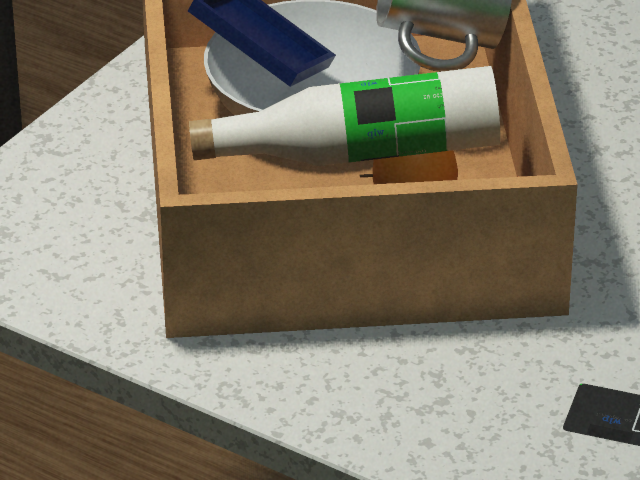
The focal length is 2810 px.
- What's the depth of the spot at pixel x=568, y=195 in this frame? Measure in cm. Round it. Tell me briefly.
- That's 202 centimeters.
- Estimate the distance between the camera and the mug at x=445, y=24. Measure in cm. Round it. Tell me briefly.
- 220 centimeters or so.
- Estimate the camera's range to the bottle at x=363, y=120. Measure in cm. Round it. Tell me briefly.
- 209 centimeters, roughly.
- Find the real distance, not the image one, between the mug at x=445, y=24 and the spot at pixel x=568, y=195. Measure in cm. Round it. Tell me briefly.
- 24 centimeters or so.
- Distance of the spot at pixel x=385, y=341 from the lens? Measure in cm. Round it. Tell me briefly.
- About 207 centimeters.
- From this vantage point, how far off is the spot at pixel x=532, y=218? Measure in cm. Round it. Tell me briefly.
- Approximately 203 centimeters.
